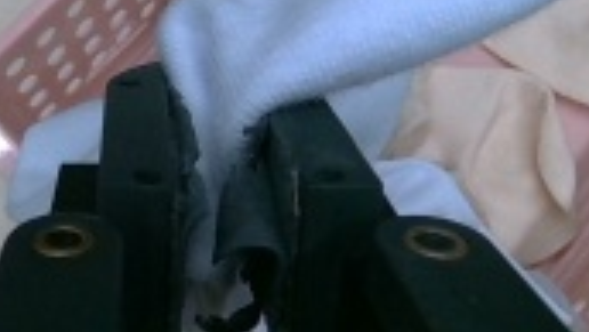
Prompt: How far is the spot at pixel (x=18, y=309) from me, looking through this camera?
Response: Looks like 0.060 m.

Prompt: How far is the spot at pixel (x=563, y=100) from me, looking through this camera?
Response: Looks like 0.334 m.

Prompt: How far is the spot at pixel (x=128, y=15) from me, looking through this camera?
Response: Looks like 0.291 m.

Prompt: How far is the spot at pixel (x=152, y=22) from me, looking through this camera?
Response: Looks like 0.314 m.

Prompt: How far is the spot at pixel (x=549, y=42) from me, looking through this camera?
Response: Looks like 0.334 m.

Prompt: How far is the spot at pixel (x=460, y=268) from me, looking through this camera?
Response: Looks like 0.074 m.

Prompt: How far does the spot at pixel (x=542, y=138) lie from the point of view of this shot?
Response: Depth: 0.316 m.

Prompt: The spot at pixel (x=460, y=268) from the spot at pixel (x=18, y=309), distance?
Response: That's roughly 0.040 m.

